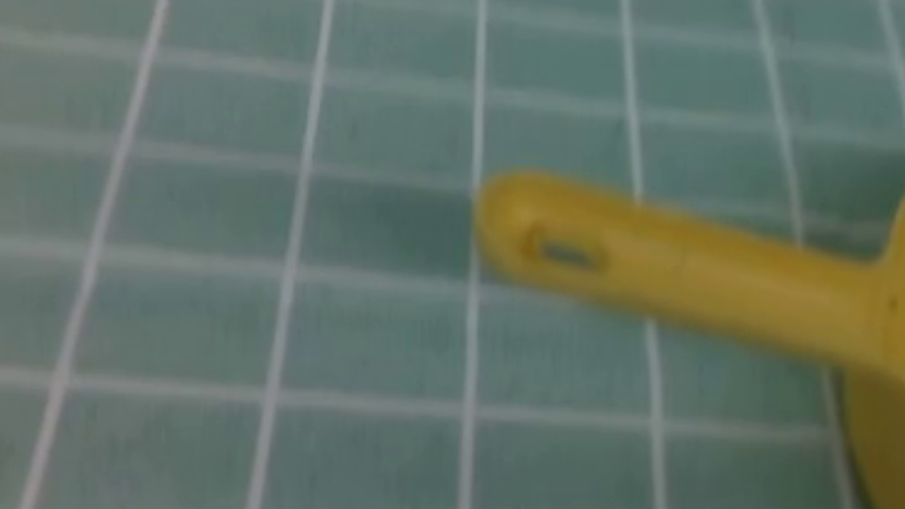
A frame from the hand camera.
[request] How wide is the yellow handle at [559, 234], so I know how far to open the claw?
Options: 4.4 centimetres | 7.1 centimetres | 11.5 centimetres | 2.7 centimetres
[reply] 2.7 centimetres
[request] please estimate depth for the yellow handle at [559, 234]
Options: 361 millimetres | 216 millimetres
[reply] 361 millimetres
